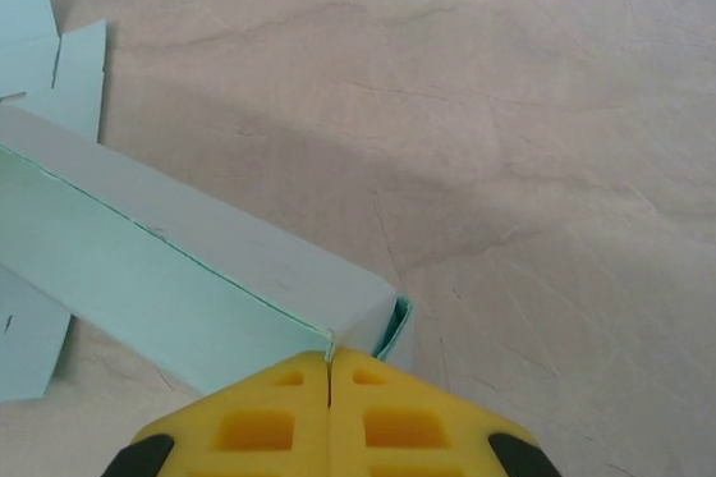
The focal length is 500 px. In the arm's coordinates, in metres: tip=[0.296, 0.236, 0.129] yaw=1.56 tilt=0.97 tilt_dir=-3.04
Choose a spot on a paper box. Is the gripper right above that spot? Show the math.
Paper box: at (196, 301)
Spot straight below the gripper: (378, 424)
Error right in the image: about -0.030 m
Error up in the image: about 0.018 m
Image right, in the arm's axes = (cos(yaw), sin(yaw)) = (cos(1.56), sin(1.56)) = (0.011, 1.000)
Image up, in the arm's axes = (-sin(yaw), cos(yaw)) = (-1.000, 0.011)
Move = error right * image right + error up * image up = -0.030 * (0.011, 1.000) + 0.018 * (-1.000, 0.011) = (-0.018, -0.030) m
Target = tip + move = (0.296, 0.236) + (-0.018, -0.030) = (0.278, 0.206) m
Distance to move = sqrt((-0.018)^2 + (-0.030)^2) = 0.035 m
Lined up (within 0.02 m)? 0.035 >= 0.02, so no
